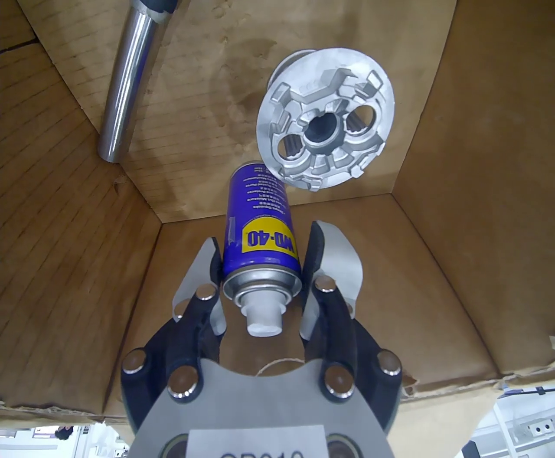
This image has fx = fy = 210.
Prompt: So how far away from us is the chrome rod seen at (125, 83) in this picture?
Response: about 0.112 m

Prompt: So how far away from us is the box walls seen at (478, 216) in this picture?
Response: about 0.115 m

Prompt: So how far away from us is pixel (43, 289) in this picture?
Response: about 0.104 m

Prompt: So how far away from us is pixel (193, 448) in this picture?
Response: about 0.050 m

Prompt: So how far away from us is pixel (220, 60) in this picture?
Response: about 0.118 m

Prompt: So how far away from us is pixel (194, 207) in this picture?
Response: about 0.207 m

